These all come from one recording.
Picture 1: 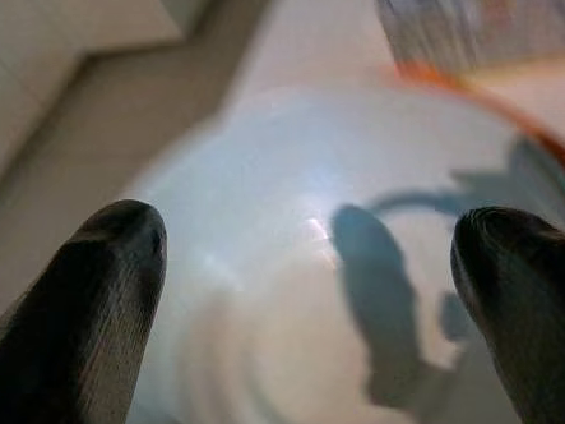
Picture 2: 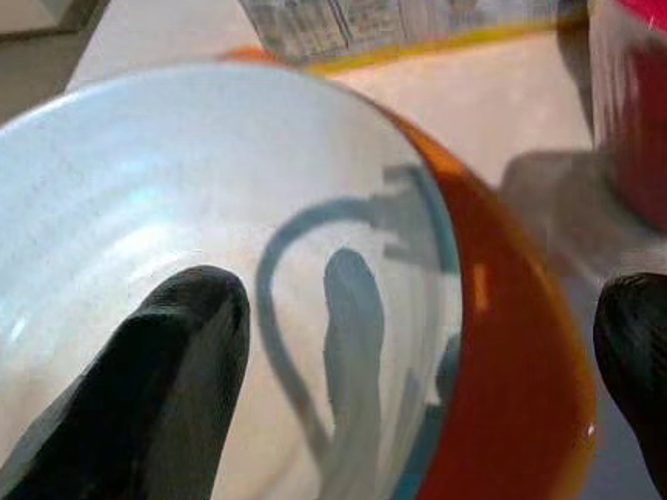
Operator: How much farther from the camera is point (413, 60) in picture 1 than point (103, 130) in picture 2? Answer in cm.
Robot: 8.8 cm.
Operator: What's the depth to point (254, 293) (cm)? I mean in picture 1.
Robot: 20.1 cm.
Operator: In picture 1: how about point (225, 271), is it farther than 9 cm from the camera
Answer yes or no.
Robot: Yes.
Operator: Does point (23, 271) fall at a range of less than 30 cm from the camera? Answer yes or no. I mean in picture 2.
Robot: Yes.
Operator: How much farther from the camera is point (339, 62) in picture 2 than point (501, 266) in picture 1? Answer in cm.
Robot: 17.6 cm.
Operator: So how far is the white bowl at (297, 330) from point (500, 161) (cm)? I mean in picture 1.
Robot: 9.2 cm.
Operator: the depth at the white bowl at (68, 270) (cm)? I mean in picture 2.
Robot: 18.4 cm.
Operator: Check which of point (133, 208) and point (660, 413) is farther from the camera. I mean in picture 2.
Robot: Point (133, 208).
